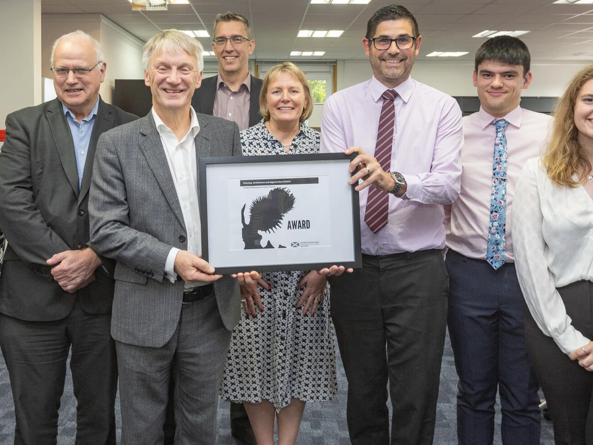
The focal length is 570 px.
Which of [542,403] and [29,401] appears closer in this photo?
[29,401]

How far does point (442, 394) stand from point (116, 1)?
6650mm

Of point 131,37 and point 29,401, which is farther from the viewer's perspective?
point 131,37

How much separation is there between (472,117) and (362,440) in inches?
51.2

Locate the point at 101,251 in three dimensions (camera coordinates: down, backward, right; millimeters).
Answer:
(80, -1580, -544)

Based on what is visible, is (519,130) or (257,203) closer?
(257,203)

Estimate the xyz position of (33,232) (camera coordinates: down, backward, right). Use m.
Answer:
(0.03, -1.75, -0.82)

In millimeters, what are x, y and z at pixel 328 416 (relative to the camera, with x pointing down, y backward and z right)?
(994, -2965, 165)

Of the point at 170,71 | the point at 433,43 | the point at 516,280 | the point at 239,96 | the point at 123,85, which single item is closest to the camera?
the point at 170,71

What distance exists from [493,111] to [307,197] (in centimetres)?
98

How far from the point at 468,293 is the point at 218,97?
157 centimetres

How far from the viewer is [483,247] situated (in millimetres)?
2146

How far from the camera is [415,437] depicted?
1.97 m

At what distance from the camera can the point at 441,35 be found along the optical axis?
10598 mm

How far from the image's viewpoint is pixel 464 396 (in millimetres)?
2239

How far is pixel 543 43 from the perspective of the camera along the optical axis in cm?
1150

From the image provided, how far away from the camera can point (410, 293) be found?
1942mm

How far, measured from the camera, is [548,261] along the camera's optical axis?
175cm

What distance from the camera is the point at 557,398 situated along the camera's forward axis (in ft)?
5.77

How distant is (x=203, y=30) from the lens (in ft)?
32.0

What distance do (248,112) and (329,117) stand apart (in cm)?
86

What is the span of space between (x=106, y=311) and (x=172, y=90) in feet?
2.49

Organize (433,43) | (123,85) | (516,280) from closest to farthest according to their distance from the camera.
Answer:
(516,280) < (123,85) < (433,43)
